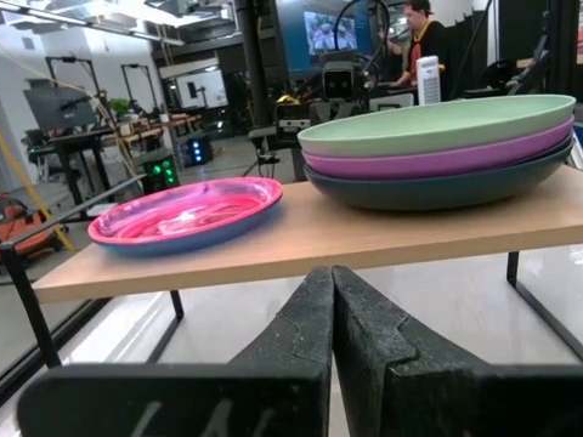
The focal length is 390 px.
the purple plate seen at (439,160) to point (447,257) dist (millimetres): 58
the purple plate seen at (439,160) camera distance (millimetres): 233
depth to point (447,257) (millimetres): 235
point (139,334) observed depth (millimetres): 471
